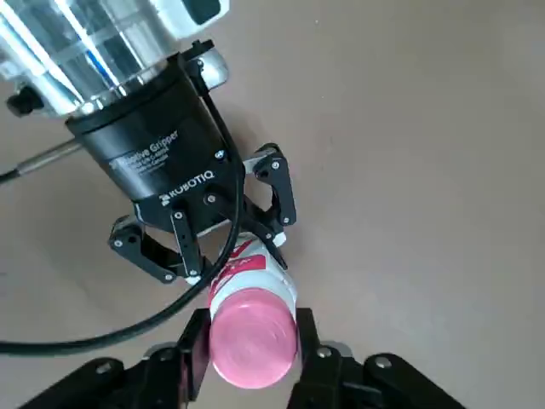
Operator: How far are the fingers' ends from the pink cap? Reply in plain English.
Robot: Measured at the fingertips, my distance to the pink cap is 23 mm.
